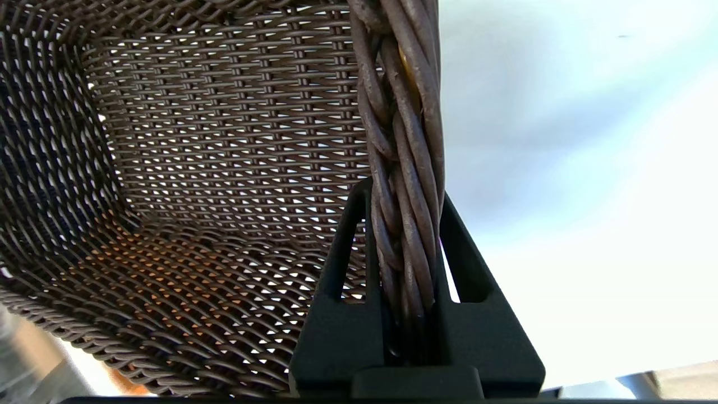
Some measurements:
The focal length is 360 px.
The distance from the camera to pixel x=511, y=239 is 303 mm.
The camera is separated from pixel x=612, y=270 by 275 mm.
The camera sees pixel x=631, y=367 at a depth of 288 mm.
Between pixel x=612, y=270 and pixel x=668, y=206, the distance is 60 mm.
